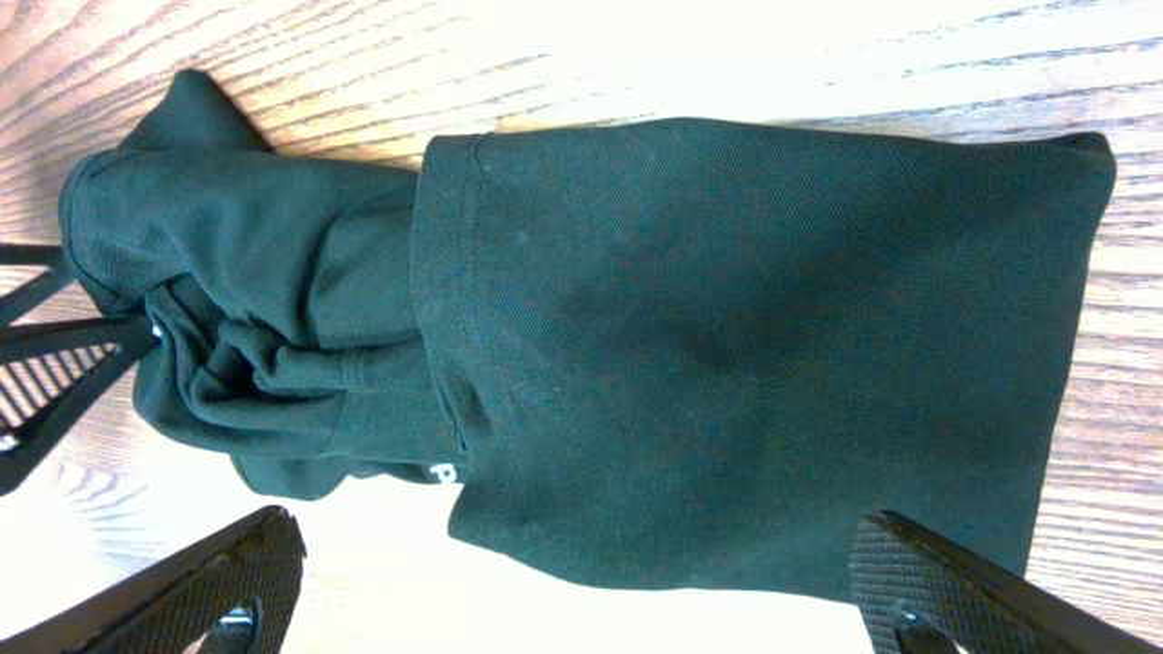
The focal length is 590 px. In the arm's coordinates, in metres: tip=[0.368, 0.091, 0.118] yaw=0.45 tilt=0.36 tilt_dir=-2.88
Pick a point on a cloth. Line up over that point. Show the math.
Cloth: pixel (740, 318)
Where the gripper would land: (684, 341)
Offset right in the image ≈ 0.015 m
Offset up in the image ≈ 0.006 m
Image right, in the arm's axes = (cos(yaw), sin(yaw)) = (cos(0.45), sin(0.45)) = (0.900, 0.435)
Image up, in the arm's axes = (-sin(yaw), cos(yaw)) = (-0.435, 0.900)
Move = offset right · image right + offset up · image up = 0.015 · (0.900, 0.435) + 0.006 · (-0.435, 0.900) = (0.011, 0.012) m
New position = tip + move = (0.368, 0.091) + (0.011, 0.012) = (0.379, 0.103) m
Distance to move = √(0.011² + 0.012²) = 0.016 m
Lined up to begin with (within 0.02 m)? 0.016 < 0.02, so yes
